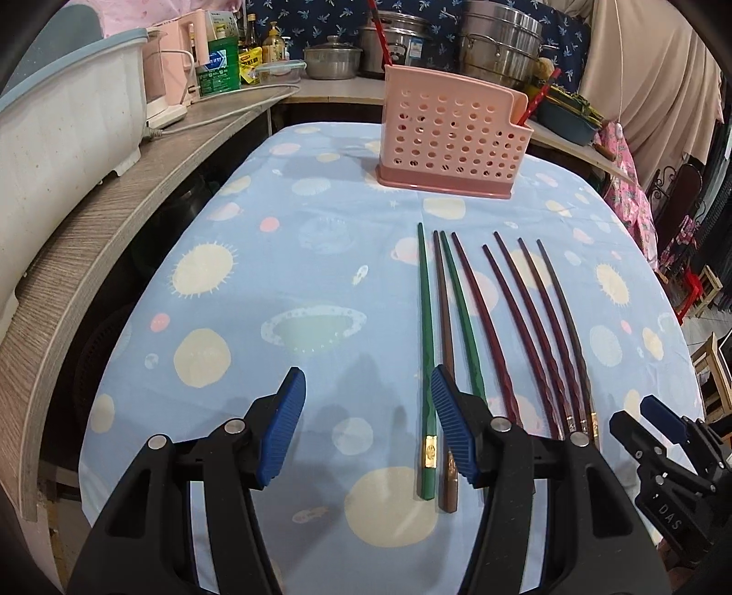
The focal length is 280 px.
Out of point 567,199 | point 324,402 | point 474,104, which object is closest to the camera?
point 324,402

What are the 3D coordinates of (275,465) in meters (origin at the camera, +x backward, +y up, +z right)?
(-0.070, -0.051, -0.028)

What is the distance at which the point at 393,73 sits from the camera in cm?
21.7

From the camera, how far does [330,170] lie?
33.7 centimetres

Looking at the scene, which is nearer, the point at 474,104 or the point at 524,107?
the point at 474,104

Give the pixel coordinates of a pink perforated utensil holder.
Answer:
(451, 137)

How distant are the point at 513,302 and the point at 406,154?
199 mm

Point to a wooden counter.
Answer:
[83,238]

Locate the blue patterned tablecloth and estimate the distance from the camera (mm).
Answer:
(293, 256), 238 mm

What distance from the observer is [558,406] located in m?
0.16

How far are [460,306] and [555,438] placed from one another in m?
0.13

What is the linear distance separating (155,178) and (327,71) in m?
0.71

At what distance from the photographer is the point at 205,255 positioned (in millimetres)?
235

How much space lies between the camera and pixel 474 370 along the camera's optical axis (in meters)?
0.18

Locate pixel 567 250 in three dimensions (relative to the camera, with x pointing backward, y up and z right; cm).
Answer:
(-27.3, 5.6, 24.2)

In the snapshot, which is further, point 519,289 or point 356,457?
point 519,289

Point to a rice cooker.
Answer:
(394, 46)

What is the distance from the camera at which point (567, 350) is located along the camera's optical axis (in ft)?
0.62

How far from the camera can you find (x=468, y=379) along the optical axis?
178mm

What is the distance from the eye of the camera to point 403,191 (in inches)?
12.32

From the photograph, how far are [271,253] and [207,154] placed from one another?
0.18 metres

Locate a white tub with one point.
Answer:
[60,137]
